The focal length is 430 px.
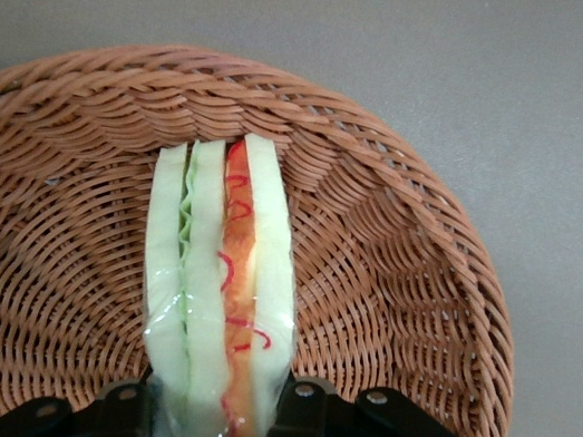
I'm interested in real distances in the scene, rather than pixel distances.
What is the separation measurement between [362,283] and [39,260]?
0.504ft

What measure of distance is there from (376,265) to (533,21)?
0.15m

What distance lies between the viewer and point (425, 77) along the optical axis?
8.53 inches

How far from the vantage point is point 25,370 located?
0.21 meters

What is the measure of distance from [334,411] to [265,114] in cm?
10.4

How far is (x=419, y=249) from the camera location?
182 millimetres

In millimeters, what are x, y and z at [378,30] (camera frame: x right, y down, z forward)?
(42, -91, 210)

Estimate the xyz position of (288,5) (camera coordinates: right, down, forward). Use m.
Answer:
(-0.002, -0.101, 0.204)

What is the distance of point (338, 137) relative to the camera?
0.16 meters

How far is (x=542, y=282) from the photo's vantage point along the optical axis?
0.24m

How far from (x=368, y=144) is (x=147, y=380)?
11.2 cm

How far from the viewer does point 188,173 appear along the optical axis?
157 millimetres

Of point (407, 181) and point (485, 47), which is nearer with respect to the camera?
point (407, 181)

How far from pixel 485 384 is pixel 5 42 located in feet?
0.85

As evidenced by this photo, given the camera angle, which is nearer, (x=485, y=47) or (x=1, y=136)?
(x=1, y=136)

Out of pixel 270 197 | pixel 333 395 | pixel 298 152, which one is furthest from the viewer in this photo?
pixel 298 152

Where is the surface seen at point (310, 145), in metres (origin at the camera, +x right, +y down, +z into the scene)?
(0.007, -0.029, 0.171)

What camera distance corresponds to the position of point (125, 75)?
0.482 ft

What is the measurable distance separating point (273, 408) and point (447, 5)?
0.655ft

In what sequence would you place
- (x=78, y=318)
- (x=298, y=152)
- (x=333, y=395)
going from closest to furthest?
(x=333, y=395), (x=298, y=152), (x=78, y=318)

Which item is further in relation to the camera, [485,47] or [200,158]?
[485,47]

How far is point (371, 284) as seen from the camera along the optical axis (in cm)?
21.7

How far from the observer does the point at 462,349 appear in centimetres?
18.9
